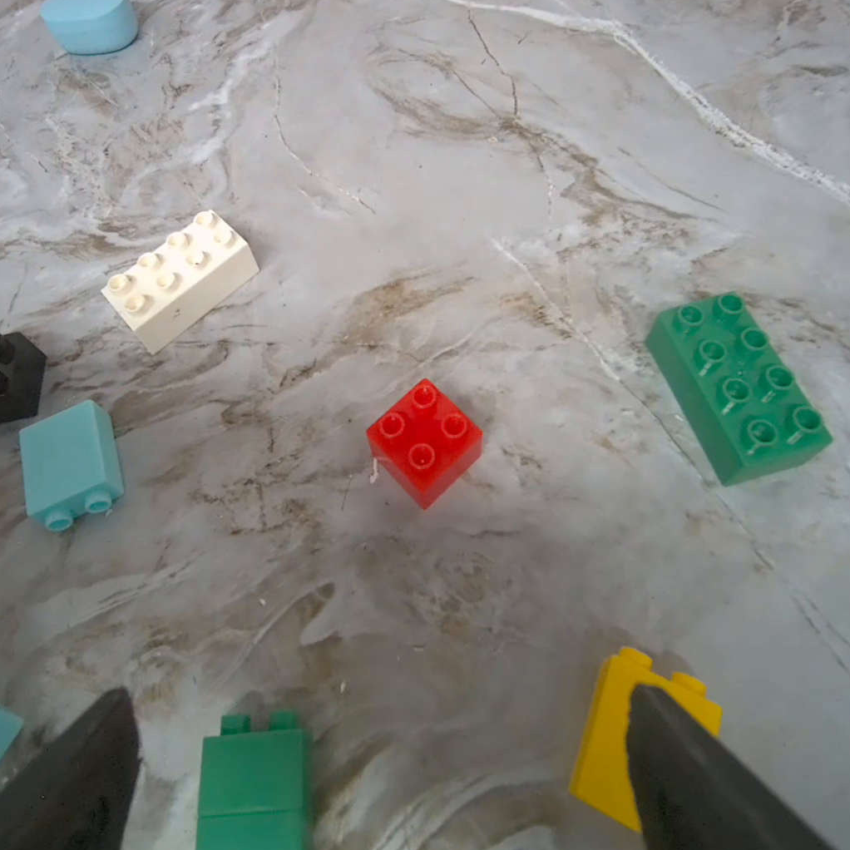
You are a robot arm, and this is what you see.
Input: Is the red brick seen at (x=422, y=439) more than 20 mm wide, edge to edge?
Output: Yes
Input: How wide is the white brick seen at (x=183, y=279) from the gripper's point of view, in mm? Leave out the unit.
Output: 36
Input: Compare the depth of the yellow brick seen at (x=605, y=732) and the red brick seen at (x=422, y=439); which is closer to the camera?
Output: yellow brick
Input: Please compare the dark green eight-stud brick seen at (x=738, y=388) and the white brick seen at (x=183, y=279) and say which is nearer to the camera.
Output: dark green eight-stud brick
